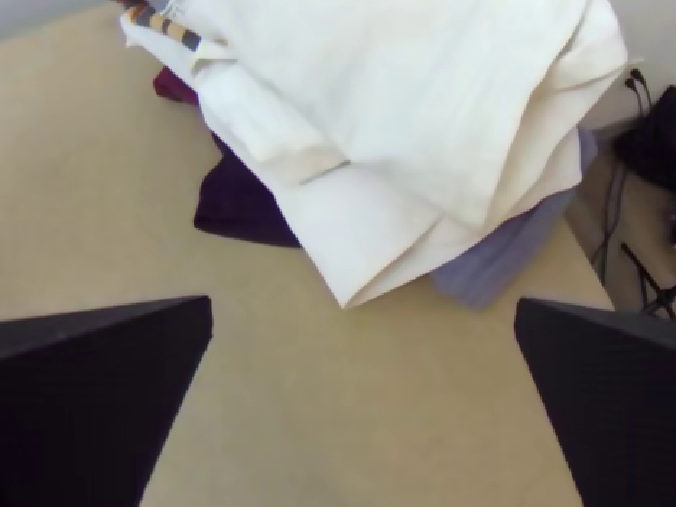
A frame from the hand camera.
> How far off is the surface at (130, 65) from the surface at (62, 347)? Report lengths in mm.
~427mm
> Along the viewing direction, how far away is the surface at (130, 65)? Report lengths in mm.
~411mm
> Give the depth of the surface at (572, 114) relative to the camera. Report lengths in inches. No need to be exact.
~8in
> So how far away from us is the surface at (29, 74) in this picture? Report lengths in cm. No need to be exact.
~41cm
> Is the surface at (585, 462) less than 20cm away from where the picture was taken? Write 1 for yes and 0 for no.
1
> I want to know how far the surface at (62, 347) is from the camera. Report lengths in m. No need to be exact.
~0.06m
